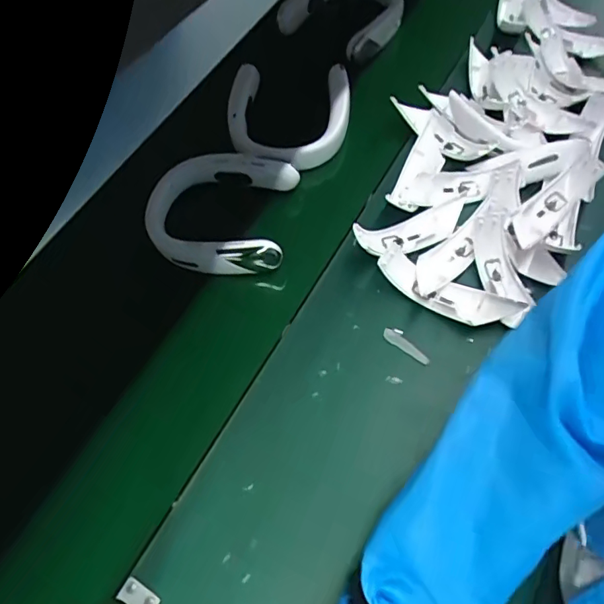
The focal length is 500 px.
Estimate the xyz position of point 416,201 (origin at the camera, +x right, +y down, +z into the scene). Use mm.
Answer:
(173, -152, 758)

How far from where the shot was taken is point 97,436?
0.842 m

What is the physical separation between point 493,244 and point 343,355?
0.248 m

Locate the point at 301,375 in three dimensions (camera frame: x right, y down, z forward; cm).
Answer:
(0.0, 9.0, 61.5)

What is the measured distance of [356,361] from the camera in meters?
0.623

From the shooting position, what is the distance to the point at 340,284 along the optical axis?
0.649 meters

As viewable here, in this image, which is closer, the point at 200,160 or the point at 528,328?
the point at 528,328

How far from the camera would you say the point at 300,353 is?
62.4 centimetres

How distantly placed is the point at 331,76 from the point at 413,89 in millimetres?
133

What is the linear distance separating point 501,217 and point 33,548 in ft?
2.848

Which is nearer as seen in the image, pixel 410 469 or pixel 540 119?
pixel 410 469

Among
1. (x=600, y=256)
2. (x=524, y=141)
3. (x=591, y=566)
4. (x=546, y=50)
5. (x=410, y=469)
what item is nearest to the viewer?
(x=600, y=256)

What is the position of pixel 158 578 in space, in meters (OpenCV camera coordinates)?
(-0.149, 0.287, 0.520)

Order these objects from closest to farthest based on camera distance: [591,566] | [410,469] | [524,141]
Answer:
[591,566]
[410,469]
[524,141]

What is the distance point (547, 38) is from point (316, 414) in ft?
2.285

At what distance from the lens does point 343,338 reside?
2.085ft

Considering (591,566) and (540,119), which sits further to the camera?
(540,119)

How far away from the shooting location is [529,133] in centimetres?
72.6

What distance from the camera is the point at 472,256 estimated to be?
68.3 centimetres

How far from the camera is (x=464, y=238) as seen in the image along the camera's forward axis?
0.681m

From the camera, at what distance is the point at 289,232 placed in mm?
766

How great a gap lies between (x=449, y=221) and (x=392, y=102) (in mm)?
228

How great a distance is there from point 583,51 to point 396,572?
0.865 meters
